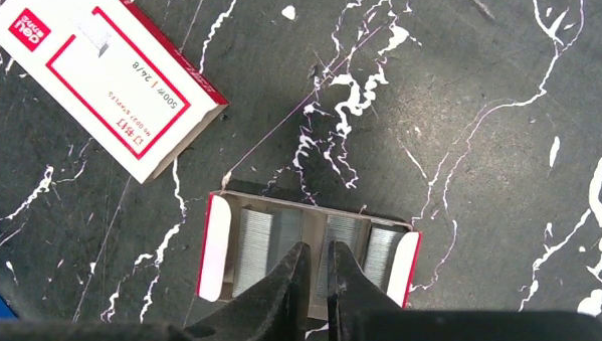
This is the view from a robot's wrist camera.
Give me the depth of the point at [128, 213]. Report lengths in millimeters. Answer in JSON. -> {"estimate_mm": 166}
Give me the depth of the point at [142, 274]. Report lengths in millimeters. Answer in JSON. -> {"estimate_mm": 169}
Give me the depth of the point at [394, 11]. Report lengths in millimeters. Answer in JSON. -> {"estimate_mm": 146}
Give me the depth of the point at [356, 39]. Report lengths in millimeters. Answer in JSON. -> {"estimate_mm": 148}
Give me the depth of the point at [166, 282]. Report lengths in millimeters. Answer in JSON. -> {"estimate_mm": 168}
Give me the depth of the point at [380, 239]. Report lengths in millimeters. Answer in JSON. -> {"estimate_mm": 151}
